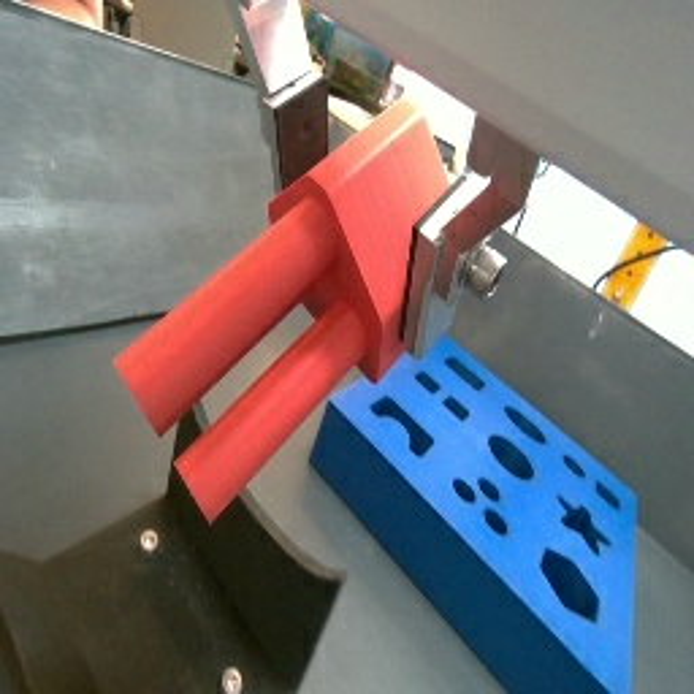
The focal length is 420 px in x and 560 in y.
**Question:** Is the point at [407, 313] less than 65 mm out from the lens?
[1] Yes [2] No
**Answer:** [2]

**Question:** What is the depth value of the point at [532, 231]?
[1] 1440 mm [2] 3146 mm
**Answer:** [1]

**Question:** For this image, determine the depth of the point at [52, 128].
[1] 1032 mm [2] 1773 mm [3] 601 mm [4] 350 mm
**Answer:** [4]

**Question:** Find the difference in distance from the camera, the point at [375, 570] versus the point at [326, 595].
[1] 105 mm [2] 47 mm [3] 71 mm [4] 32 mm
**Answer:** [1]

